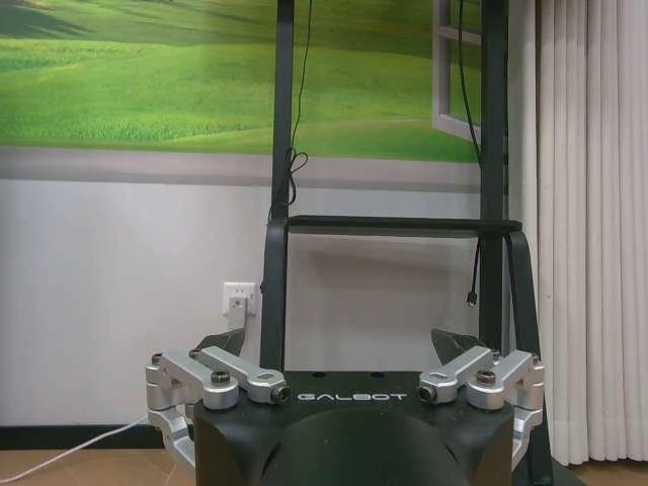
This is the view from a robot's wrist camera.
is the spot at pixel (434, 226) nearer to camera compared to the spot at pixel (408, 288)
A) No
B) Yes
B
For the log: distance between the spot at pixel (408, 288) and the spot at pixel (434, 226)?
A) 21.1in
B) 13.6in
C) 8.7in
B
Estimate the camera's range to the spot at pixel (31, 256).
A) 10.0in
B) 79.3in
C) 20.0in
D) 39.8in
D
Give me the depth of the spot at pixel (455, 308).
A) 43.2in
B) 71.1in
A
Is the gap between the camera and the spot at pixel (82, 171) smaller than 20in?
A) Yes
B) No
B
